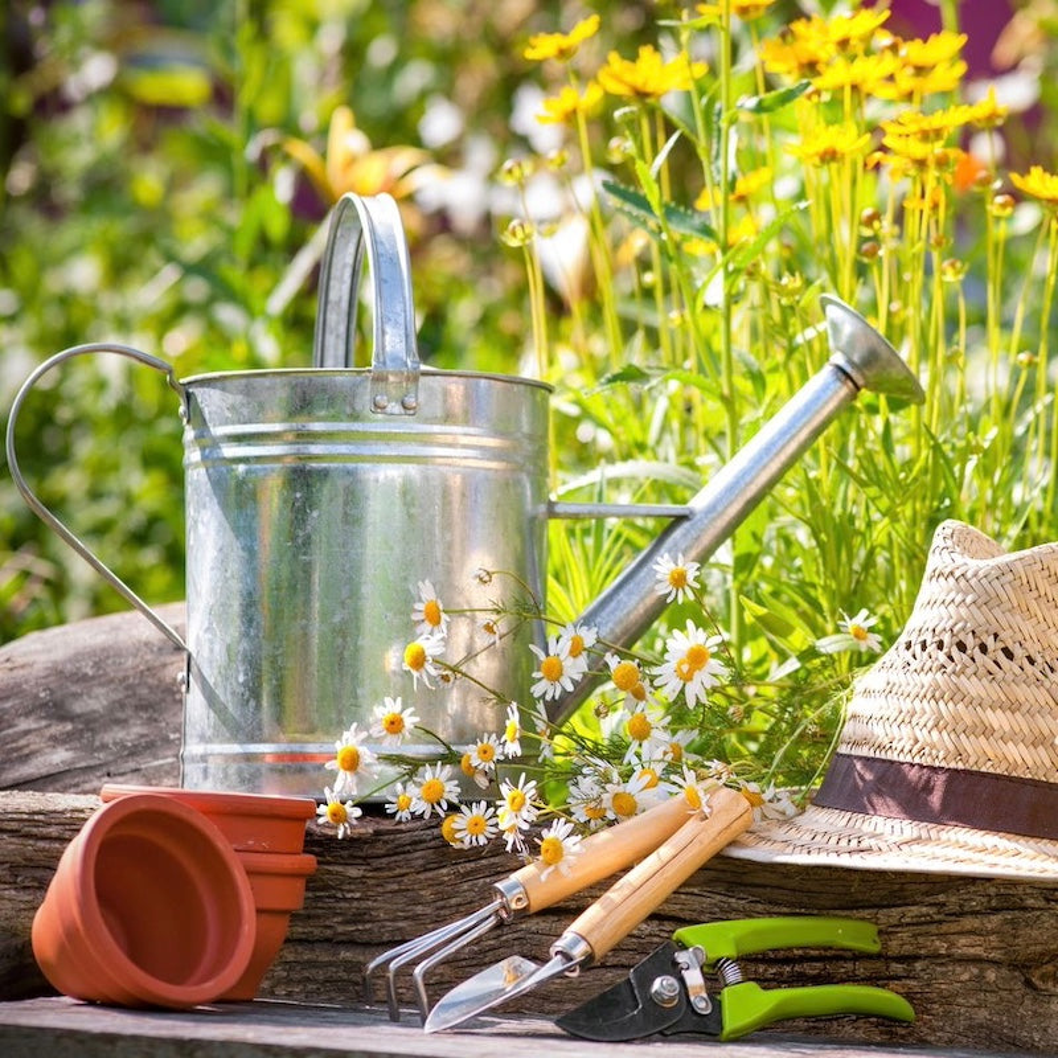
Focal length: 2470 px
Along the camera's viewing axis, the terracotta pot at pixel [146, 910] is 1.3 meters out.
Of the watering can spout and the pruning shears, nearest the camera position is the pruning shears.
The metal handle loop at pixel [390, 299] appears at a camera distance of 1.5 meters.
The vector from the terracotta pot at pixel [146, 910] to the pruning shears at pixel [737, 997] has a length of 0.3 meters.
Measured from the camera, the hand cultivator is 1.3 meters away.
